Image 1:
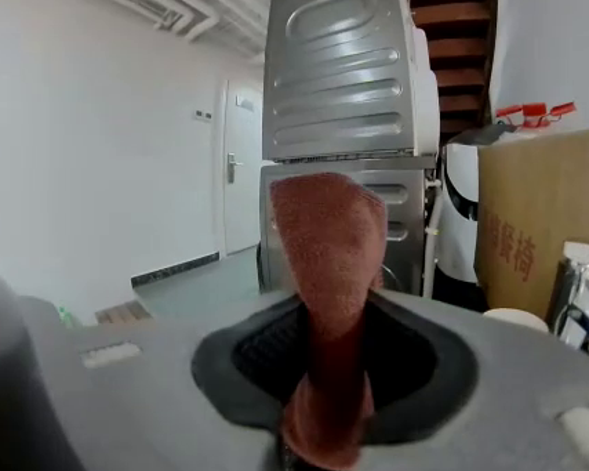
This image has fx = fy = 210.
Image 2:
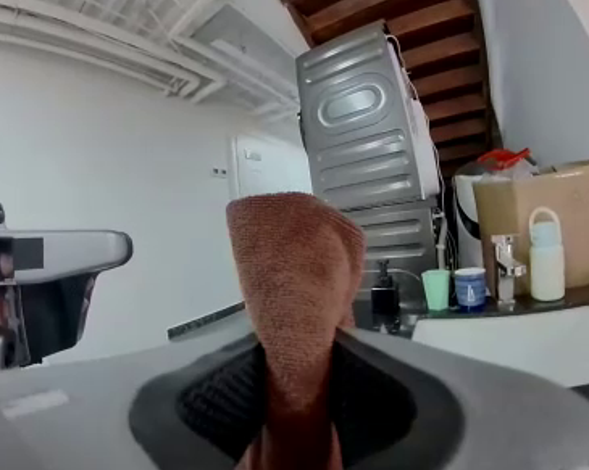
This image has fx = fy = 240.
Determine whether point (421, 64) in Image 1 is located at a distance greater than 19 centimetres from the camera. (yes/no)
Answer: Yes.
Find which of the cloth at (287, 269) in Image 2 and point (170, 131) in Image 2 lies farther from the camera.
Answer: I think point (170, 131) in Image 2.
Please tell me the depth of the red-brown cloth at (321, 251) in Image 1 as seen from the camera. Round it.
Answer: About 9 centimetres from the camera.
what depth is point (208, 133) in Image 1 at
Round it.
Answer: I'd say 196 centimetres.
